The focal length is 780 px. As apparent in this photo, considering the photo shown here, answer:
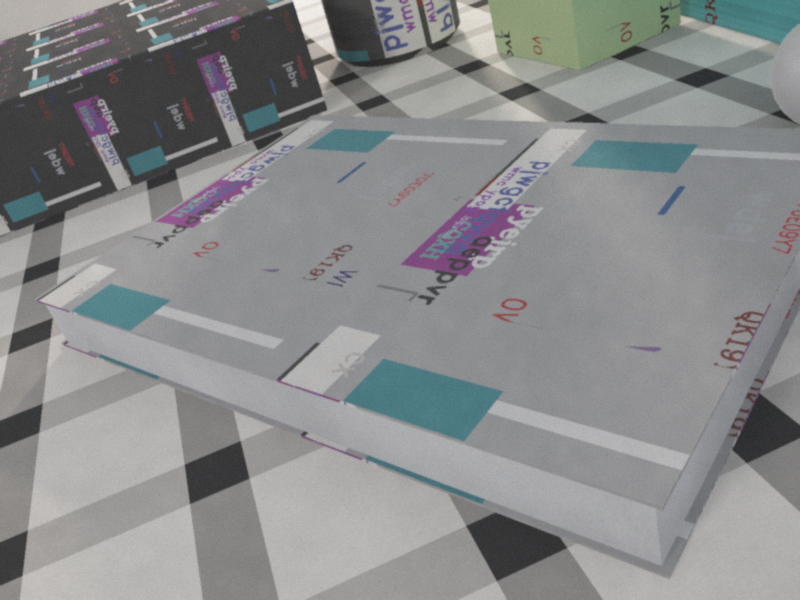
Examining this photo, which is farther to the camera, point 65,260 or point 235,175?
point 65,260

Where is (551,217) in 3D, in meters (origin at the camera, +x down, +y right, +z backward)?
(-0.024, 0.044, -0.228)

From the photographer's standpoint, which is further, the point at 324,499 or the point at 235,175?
the point at 235,175

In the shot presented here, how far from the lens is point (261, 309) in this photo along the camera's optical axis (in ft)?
0.74

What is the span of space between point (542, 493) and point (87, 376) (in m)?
0.17

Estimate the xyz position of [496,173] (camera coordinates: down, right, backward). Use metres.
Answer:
(-0.042, 0.032, -0.261)

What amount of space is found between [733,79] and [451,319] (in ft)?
0.67

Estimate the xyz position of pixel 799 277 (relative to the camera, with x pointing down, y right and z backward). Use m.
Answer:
(-0.006, 0.104, -0.202)

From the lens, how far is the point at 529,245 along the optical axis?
21.8cm

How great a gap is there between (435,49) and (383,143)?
18.5 cm

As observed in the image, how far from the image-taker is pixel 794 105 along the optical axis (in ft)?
0.85

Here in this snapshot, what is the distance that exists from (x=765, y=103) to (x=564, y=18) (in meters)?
0.11

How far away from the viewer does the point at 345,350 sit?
0.650 ft

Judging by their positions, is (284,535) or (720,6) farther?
(720,6)

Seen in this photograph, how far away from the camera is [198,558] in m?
0.18

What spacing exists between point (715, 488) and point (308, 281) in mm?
125

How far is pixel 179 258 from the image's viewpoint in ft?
0.88

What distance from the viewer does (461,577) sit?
158mm

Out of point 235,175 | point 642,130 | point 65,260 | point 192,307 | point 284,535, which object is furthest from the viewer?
point 65,260

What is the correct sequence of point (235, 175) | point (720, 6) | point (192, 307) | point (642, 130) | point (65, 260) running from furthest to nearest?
point (720, 6)
point (65, 260)
point (235, 175)
point (642, 130)
point (192, 307)

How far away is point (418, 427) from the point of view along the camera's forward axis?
168 mm

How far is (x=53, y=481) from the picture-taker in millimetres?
217

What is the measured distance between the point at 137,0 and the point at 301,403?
0.42 m
